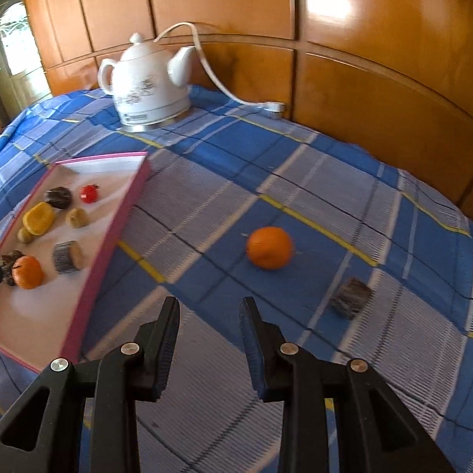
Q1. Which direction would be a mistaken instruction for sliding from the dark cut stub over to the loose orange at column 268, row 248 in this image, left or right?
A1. right

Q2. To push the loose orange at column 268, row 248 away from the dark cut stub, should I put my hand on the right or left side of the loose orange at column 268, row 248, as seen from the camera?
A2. right

